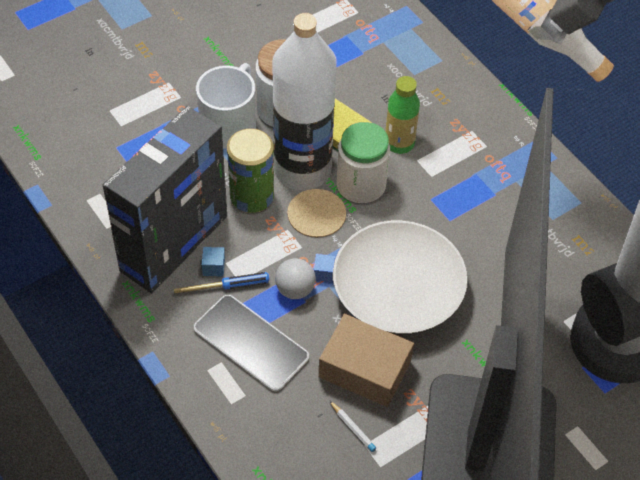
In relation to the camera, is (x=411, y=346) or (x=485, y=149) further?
(x=485, y=149)

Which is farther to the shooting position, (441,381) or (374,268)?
(374,268)

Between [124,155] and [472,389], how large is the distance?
643 mm

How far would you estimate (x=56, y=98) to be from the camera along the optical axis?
1981mm

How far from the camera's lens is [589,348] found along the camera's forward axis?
5.588ft

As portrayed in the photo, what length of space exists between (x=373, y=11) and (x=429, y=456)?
2.677ft

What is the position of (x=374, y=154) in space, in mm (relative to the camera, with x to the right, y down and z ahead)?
(78, -122, 1790)

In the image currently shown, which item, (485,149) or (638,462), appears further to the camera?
(485,149)

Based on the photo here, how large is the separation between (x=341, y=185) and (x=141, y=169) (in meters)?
0.344

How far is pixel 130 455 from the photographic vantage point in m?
2.557

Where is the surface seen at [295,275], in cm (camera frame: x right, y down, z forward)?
(-3.4, 4.9, 173.6)

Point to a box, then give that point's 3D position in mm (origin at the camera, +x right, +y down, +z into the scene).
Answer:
(167, 198), at (-202, -55, 1664)

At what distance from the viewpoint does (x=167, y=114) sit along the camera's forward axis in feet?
6.455

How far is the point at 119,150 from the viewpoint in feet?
6.313

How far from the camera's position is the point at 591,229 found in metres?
1.860

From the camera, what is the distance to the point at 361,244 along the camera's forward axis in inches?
71.04

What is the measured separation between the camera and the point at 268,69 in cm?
186.3

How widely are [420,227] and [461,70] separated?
353 millimetres

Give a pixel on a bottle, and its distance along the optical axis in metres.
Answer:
(570, 42), 1.619 metres
